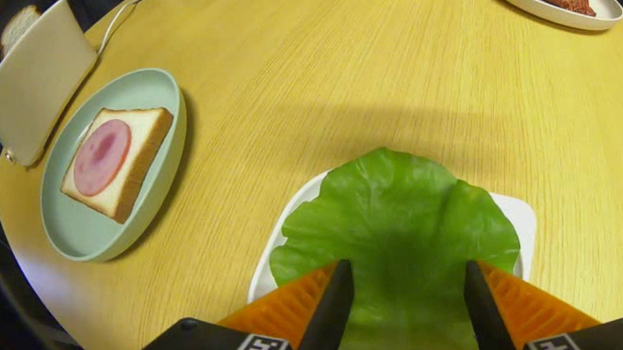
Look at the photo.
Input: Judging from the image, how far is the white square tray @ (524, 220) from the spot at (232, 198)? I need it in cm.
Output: 19 cm
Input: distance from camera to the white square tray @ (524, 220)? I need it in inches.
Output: 6 in
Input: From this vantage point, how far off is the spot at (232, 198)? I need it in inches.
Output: 8 in
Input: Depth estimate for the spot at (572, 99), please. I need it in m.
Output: 0.18 m
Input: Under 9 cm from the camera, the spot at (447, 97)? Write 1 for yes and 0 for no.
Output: 0
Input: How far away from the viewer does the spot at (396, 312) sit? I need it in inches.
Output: 5 in
